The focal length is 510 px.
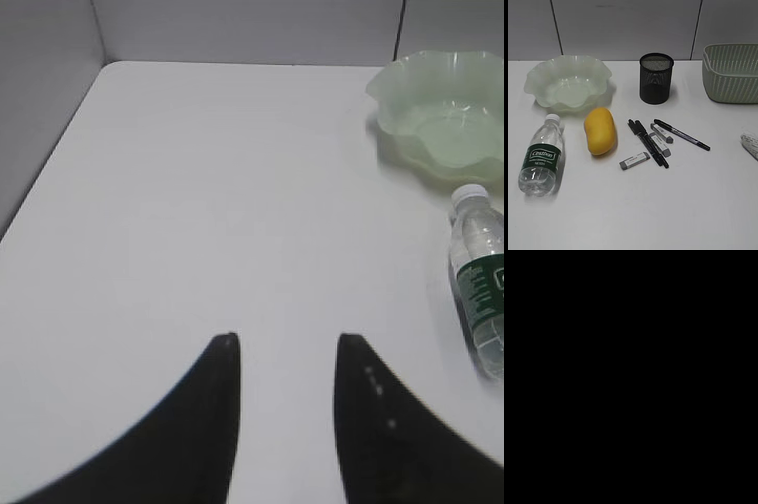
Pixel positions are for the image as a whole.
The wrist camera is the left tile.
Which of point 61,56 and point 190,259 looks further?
point 61,56

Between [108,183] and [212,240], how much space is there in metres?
0.139

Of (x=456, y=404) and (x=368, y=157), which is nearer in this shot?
(x=456, y=404)

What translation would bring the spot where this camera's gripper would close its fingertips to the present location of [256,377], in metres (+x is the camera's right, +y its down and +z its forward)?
(-0.005, 0.061, 0.261)

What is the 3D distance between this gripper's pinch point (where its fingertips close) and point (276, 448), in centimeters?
24.7

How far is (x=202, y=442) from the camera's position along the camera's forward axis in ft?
0.250

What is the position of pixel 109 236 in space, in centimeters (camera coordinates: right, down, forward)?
(-13.1, -1.4, 48.4)

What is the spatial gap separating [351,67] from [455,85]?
0.145m

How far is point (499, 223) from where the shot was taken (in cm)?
40.5

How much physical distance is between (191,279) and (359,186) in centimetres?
19.7

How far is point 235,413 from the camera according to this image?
11.0 cm

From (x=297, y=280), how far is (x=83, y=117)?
34.5 cm

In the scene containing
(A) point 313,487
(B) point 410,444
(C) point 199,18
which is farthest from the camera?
(C) point 199,18

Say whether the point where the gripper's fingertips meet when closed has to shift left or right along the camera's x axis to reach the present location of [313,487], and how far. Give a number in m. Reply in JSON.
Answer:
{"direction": "right", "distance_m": 0.031}

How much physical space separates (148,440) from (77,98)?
0.620 metres

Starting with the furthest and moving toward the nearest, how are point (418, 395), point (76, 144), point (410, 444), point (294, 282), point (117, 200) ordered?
point (76, 144)
point (117, 200)
point (294, 282)
point (418, 395)
point (410, 444)

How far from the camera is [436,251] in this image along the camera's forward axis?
455 mm

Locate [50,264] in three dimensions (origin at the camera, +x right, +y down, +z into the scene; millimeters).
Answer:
(-177, 10, 464)

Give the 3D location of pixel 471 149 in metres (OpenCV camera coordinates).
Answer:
(0.234, -0.110, 0.542)

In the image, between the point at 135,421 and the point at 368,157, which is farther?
the point at 368,157

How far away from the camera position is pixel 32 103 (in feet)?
1.733

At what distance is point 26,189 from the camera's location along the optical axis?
1.738ft

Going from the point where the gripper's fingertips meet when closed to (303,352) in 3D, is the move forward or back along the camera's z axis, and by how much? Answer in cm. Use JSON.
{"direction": "forward", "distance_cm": 27.3}

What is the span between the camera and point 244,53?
677 mm

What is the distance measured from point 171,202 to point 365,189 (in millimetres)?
194

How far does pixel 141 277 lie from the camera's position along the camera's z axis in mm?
449

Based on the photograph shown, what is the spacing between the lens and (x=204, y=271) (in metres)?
0.451
